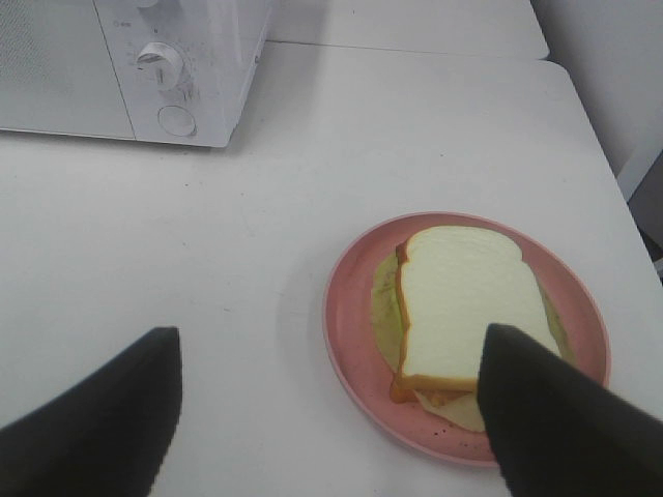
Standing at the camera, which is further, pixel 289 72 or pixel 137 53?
pixel 289 72

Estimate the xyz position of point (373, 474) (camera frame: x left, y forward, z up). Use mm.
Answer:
(-27, 333, -157)

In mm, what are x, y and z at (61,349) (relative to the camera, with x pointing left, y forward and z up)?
(198, 383, -89)

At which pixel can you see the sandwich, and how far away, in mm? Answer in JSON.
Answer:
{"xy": [465, 307], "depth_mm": 358}

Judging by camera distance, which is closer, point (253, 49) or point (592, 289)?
point (592, 289)

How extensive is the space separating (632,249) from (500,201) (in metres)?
0.121

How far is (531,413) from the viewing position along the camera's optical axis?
9.6cm

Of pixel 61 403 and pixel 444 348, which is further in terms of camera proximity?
pixel 444 348

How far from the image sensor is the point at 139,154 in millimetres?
535

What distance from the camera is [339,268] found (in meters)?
0.408

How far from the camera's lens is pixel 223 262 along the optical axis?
0.443 metres

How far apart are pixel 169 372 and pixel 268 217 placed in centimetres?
37.4

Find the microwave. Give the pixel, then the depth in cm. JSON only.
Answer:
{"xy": [177, 62], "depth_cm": 44.5}

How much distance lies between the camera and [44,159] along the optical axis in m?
0.523

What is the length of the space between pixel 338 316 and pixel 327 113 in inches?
11.03

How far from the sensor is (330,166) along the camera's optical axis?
1.752ft

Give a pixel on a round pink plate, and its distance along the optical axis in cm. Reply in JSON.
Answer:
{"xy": [346, 311], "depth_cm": 40.4}

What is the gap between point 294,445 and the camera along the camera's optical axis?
0.342m

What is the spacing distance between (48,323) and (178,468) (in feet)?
0.518

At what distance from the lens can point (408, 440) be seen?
12.92 inches
